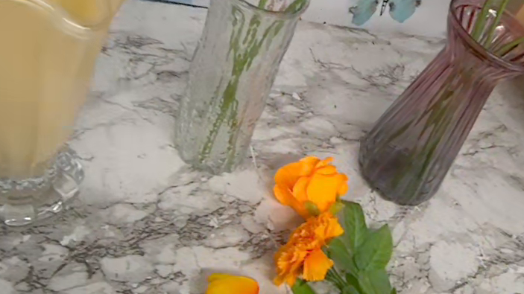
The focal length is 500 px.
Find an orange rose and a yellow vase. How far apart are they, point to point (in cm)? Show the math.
Orange rose: pixel (311, 184), depth: about 47.5 cm
Yellow vase: pixel (13, 38), depth: about 26.1 cm
Difference in the image plane: about 18.0 cm
Depth difference = 47.5 - 26.1 = 21.4 cm
Total distance = sqrt(difference in the image plane^2 + depth difference^2) = sqrt(18.0^2 + 21.4^2) = 28.0 cm
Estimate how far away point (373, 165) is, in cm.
53.7
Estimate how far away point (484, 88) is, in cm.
46.4
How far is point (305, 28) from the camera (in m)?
0.712
